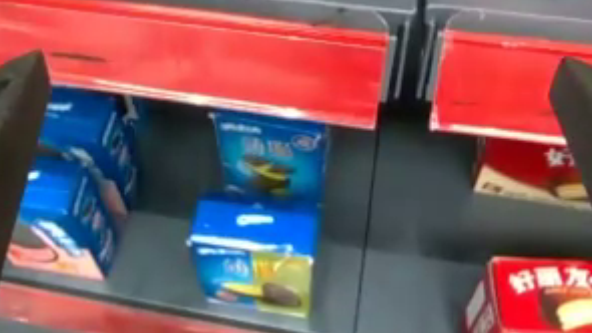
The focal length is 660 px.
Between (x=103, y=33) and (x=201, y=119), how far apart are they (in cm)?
41.3

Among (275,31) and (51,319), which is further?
(51,319)

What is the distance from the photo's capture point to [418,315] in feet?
1.859

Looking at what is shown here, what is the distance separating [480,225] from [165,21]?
1.411 ft

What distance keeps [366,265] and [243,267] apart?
0.128 m

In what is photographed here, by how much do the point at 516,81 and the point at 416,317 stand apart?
35.6 centimetres

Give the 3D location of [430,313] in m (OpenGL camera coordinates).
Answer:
(0.110, -0.121, -0.568)

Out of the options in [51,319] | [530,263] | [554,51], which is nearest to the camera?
[554,51]

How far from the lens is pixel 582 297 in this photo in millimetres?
473

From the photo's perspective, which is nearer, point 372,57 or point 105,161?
point 372,57

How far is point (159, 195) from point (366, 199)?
195 millimetres

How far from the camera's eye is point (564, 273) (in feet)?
1.577

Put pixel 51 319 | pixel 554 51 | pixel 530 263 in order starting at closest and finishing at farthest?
pixel 554 51 < pixel 530 263 < pixel 51 319

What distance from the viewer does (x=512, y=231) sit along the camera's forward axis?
60.2cm

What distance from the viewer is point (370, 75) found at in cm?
25.0

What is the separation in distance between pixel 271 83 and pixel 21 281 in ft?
1.377

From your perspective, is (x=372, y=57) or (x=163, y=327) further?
(x=163, y=327)

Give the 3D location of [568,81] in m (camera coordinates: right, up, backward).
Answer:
(0.049, 0.016, -0.120)

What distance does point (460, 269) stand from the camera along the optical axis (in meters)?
0.586

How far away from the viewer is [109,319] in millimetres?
584

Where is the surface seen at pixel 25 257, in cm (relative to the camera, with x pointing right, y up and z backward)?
(-23.5, -7.9, -56.6)

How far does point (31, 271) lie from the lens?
58.4 centimetres

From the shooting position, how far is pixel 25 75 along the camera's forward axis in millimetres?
107
